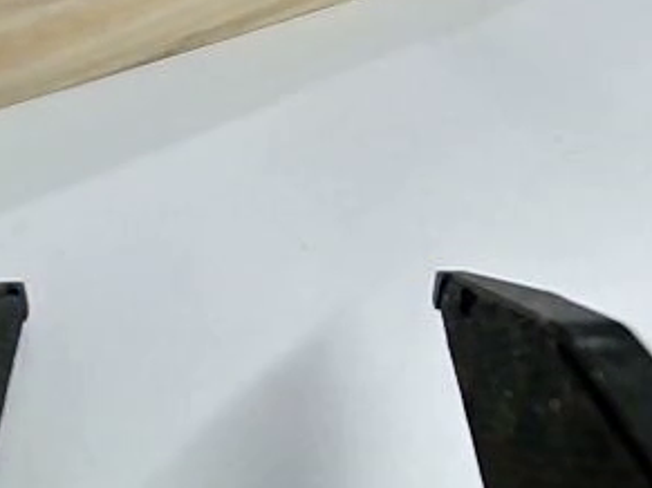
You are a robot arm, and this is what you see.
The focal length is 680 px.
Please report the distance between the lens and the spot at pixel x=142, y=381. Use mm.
Roughly 110 millimeters

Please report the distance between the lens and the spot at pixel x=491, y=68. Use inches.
Roughly 7.6 inches

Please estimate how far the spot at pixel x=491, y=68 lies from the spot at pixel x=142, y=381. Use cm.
Roughly 13.3 centimeters

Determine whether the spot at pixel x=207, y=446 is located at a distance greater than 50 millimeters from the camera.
Yep

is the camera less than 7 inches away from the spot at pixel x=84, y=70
Yep

